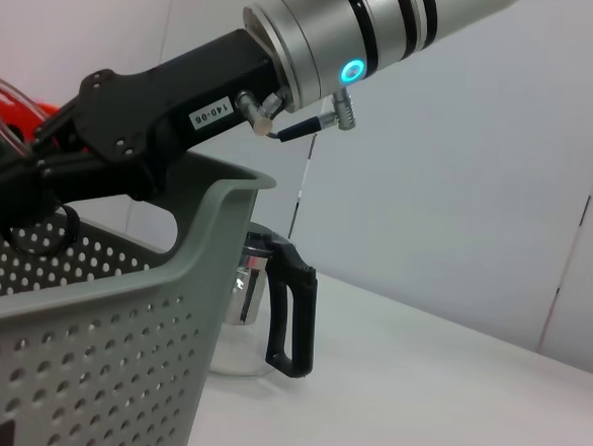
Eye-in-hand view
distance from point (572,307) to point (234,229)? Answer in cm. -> 67.7 cm
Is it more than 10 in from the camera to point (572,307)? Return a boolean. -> true
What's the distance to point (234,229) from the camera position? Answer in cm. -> 28.7 cm
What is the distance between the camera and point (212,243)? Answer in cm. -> 27.1 cm
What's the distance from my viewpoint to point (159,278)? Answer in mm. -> 232 mm
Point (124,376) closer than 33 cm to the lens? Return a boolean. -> true
